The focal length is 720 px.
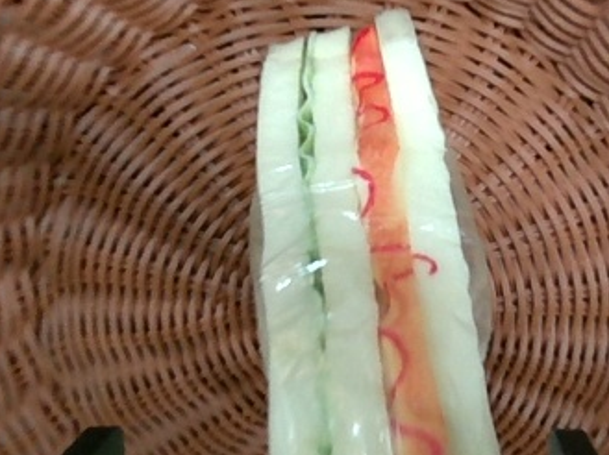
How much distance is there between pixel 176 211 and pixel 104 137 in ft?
0.114

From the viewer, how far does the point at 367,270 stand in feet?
0.528

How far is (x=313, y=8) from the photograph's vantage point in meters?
0.232

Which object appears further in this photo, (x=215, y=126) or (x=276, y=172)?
(x=215, y=126)

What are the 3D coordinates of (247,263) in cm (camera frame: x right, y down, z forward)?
(-1.9, 1.2, 25.3)

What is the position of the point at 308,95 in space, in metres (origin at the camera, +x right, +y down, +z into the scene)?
(0.001, -0.035, 0.188)

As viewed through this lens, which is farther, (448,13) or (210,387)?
(210,387)

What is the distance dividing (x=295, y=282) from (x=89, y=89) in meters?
0.121

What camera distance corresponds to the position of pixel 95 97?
249 millimetres

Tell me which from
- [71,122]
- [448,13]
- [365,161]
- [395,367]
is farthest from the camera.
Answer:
[71,122]

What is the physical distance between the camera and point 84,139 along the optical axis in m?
0.254

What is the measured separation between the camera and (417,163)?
17.0cm

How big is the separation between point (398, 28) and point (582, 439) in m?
0.117

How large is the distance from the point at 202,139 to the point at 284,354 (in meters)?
0.110

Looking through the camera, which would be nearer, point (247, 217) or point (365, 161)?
point (365, 161)

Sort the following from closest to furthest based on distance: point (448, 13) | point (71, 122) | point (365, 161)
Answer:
point (365, 161), point (448, 13), point (71, 122)

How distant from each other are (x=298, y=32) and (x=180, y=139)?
0.054m

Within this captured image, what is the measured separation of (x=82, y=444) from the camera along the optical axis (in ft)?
0.476

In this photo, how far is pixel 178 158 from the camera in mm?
251

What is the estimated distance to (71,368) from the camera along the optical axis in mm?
273

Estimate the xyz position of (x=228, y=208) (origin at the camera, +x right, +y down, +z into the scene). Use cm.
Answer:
(-2.5, -0.7, 25.2)

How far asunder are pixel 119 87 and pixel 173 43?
0.078 ft

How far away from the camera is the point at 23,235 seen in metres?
0.261
